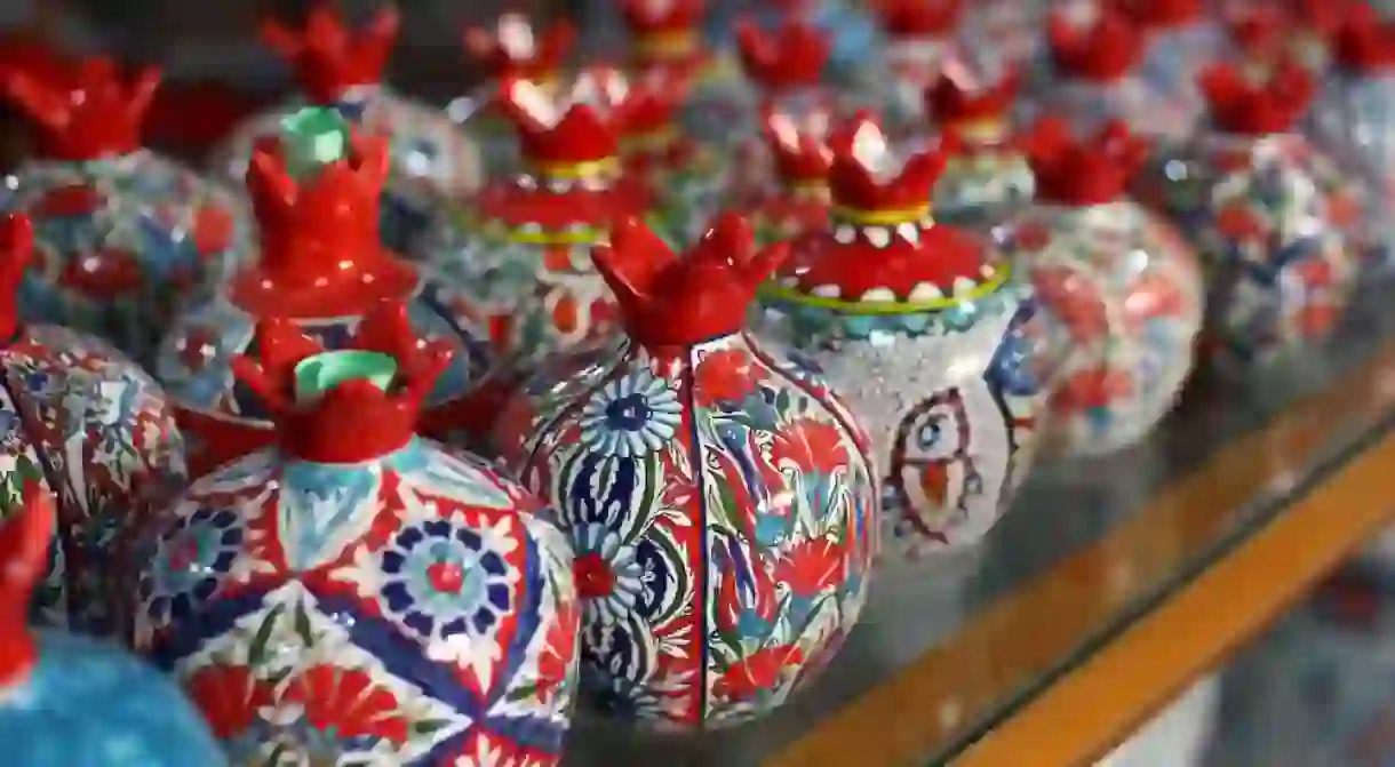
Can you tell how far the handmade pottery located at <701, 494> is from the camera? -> The depth is 58.2 centimeters.
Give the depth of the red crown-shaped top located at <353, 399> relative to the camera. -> Roughly 52.6 centimeters from the viewpoint.
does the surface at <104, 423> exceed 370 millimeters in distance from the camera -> yes
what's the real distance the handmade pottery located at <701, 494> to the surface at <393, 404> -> Estimated: 8.9 centimeters.
